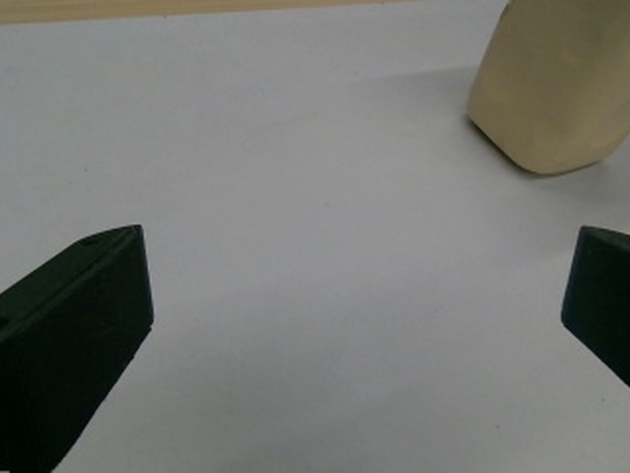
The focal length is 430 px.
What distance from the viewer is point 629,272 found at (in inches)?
3.01

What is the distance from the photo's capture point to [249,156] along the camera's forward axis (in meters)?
0.253

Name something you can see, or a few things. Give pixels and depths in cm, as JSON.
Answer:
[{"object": "cup", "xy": [591, 79], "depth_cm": 20.8}]

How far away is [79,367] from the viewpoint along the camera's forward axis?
0.233ft

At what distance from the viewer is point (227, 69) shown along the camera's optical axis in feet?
1.007

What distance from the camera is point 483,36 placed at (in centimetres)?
38.4

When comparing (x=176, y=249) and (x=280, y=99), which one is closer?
(x=176, y=249)

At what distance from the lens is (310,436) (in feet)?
0.525

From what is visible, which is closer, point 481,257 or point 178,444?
point 178,444

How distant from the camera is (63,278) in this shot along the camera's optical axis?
70 mm

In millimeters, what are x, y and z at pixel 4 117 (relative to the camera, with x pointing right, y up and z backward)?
(-181, 70, -254)

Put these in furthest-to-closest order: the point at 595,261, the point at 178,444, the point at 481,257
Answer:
1. the point at 481,257
2. the point at 178,444
3. the point at 595,261

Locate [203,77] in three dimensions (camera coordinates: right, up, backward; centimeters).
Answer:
(-7.7, 11.0, -29.8)

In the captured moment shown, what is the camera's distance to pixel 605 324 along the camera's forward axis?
0.082m

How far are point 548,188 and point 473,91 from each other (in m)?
0.079

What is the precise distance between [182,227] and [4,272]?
0.077 m

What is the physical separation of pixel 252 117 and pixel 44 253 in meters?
0.142
